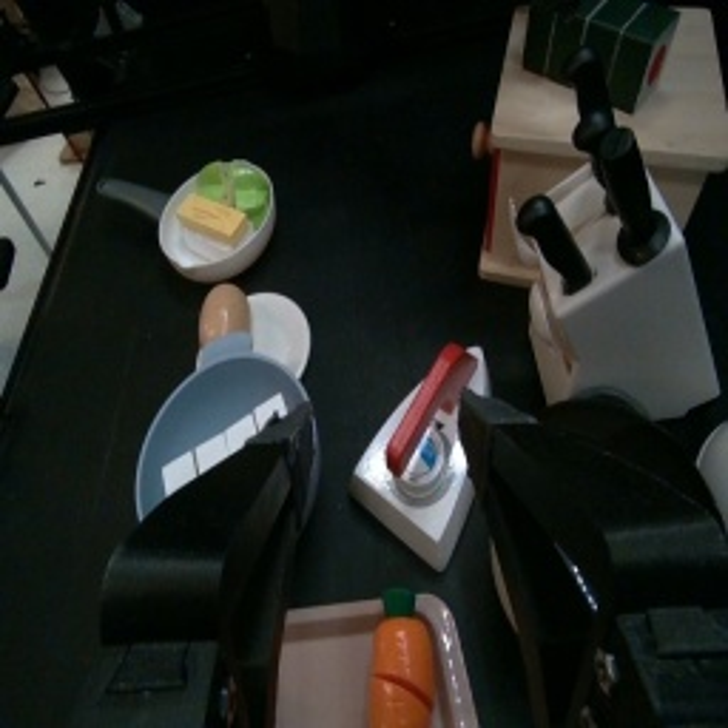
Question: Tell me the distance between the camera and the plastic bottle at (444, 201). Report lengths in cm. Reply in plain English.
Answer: I don't see any plastic bottle in this image.

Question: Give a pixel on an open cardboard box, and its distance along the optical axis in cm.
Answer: I can't answer that: there isn't an open cardboard box in the photo.

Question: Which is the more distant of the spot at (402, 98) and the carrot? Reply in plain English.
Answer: It's the spot at (402, 98).

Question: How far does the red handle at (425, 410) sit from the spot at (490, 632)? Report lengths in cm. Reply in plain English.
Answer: About 11.4cm apart.

